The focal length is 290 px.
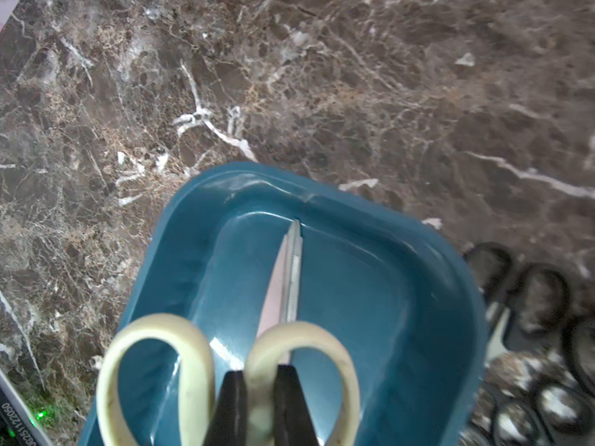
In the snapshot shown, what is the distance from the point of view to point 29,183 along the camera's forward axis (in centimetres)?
22.8

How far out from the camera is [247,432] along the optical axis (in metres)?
0.07

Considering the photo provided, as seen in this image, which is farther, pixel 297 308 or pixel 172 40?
pixel 172 40

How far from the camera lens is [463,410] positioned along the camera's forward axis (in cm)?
13.2

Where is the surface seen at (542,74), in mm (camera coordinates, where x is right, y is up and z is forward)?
(147, 85, 205)

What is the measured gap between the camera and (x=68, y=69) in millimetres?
232

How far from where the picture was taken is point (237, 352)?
0.20m

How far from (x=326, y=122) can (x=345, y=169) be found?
0.04 meters

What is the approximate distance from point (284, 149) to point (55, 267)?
220mm

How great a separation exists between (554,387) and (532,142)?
0.441 feet

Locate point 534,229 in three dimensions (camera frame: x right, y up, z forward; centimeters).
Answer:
(13.8, -0.4, 19.9)

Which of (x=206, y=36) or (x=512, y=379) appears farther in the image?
(x=206, y=36)

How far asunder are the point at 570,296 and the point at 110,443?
0.793 feet

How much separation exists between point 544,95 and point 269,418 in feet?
0.77

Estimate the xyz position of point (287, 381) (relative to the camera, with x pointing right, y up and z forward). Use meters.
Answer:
(-0.004, -0.042, 0.082)

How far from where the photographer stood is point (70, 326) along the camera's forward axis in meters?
0.22

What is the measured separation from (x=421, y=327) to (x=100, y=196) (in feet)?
0.83

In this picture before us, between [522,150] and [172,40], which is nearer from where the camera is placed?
[522,150]

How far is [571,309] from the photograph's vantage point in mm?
193

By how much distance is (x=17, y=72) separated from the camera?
23.7cm

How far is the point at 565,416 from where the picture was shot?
0.631 ft
